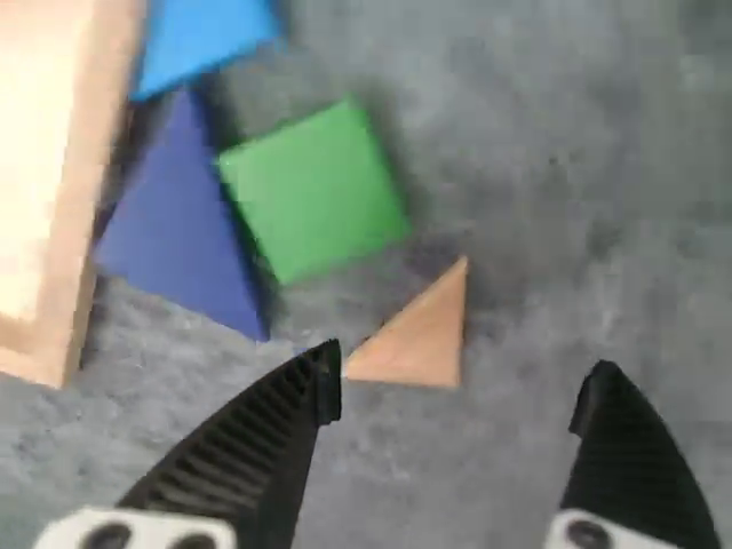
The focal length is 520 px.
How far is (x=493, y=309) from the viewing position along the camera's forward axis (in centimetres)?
13.9

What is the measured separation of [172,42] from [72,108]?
1.18 inches

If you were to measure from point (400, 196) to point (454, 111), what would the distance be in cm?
2.3

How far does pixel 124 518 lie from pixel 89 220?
75mm

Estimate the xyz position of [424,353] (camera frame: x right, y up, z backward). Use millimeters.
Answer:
(17, -23, -136)

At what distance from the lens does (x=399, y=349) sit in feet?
0.45

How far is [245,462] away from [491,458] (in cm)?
9.7

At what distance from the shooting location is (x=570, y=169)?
0.12m

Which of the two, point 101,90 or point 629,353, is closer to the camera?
point 101,90

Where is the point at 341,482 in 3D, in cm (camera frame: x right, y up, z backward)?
(-0.6, -6.8, -16.5)

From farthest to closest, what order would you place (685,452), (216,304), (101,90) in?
(685,452) > (216,304) > (101,90)

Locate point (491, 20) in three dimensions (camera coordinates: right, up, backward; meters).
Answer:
(0.028, 0.053, -0.112)

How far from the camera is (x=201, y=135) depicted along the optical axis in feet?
0.38

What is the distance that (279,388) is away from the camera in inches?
4.26

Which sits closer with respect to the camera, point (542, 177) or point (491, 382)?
point (542, 177)

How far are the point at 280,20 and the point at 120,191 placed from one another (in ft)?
0.18

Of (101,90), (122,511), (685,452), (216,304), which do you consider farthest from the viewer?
(685,452)

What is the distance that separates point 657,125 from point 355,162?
0.228ft

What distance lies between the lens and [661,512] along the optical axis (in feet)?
0.25

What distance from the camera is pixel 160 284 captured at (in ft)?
0.42

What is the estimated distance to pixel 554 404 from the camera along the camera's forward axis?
0.495 feet

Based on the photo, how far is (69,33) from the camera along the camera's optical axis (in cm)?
11.1

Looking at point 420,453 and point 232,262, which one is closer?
point 232,262
